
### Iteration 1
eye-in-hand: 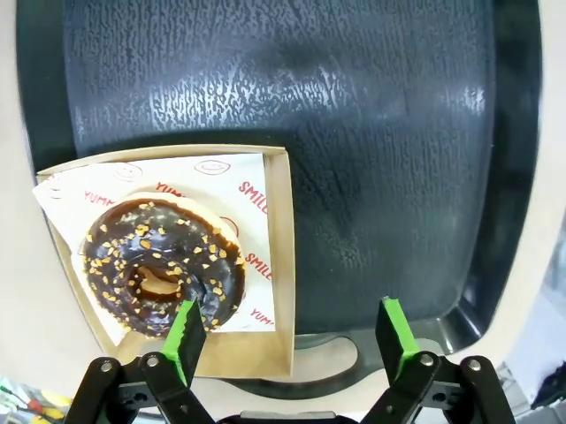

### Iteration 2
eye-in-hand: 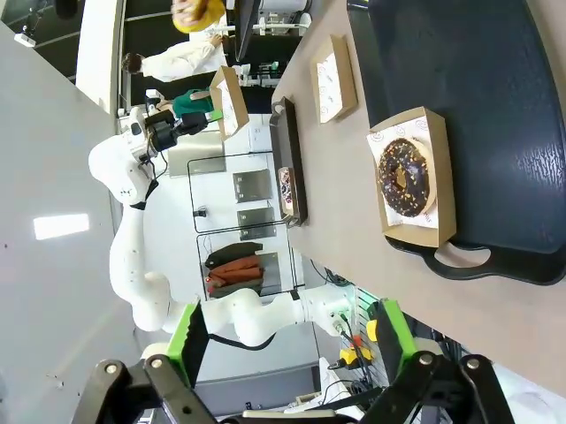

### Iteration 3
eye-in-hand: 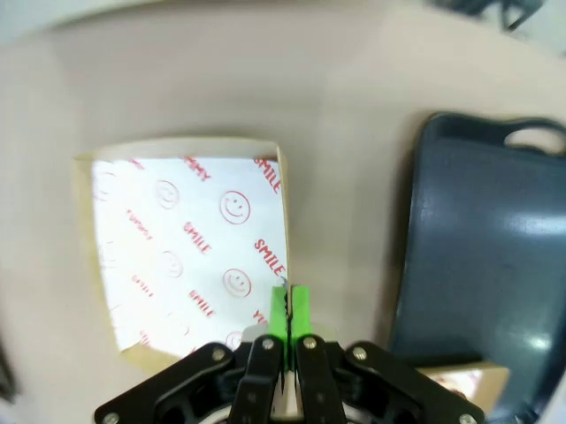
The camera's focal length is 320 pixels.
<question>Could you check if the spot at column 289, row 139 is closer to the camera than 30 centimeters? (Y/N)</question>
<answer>Y</answer>
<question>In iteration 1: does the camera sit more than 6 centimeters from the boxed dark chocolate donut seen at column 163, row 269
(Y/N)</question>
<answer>Y</answer>
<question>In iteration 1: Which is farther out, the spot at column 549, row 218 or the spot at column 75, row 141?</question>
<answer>The spot at column 549, row 218</answer>
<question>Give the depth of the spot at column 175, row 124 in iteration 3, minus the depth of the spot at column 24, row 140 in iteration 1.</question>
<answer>8.5 centimeters</answer>
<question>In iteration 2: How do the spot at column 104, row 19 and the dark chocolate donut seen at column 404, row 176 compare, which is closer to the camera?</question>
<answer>The dark chocolate donut seen at column 404, row 176</answer>
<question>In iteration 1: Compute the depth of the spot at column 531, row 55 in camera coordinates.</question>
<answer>12.3 centimeters</answer>
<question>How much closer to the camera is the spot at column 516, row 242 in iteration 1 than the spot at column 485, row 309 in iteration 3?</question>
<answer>10.4 centimeters</answer>
